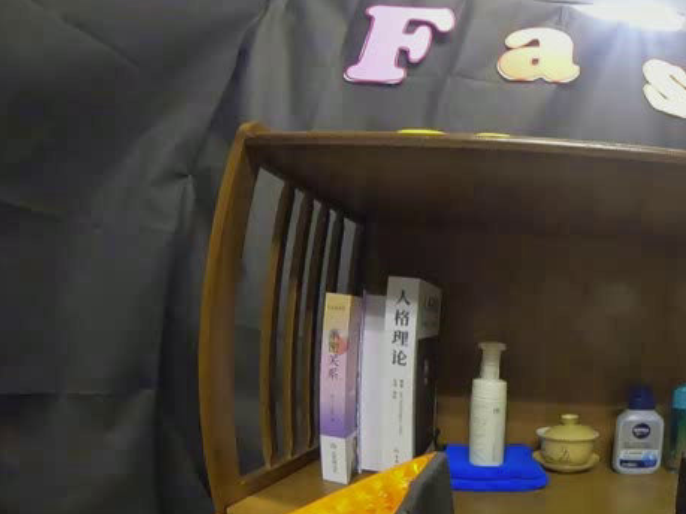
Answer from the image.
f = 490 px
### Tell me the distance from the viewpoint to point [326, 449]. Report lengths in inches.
Depth: 19.1 inches.

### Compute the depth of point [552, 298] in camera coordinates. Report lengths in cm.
The camera is 60.6 centimeters from point [552, 298].

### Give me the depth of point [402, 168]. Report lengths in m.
0.431 meters, roughly.

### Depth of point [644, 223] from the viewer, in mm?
475 millimeters, roughly.

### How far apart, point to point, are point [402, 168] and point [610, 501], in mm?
The distance is about 435 millimeters.

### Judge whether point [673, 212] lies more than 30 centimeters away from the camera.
Yes

